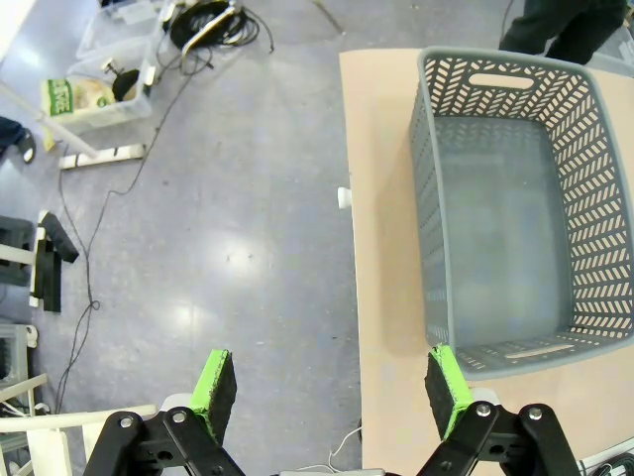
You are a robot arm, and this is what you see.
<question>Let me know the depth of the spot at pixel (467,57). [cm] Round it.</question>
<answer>31 centimeters</answer>
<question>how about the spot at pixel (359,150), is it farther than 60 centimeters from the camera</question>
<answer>no</answer>
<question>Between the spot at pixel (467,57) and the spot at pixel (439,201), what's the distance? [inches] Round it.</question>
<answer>6 inches</answer>
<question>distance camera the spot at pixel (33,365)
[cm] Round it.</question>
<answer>129 centimeters</answer>
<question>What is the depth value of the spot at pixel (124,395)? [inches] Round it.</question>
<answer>49 inches</answer>
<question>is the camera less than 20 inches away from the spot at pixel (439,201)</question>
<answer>yes</answer>
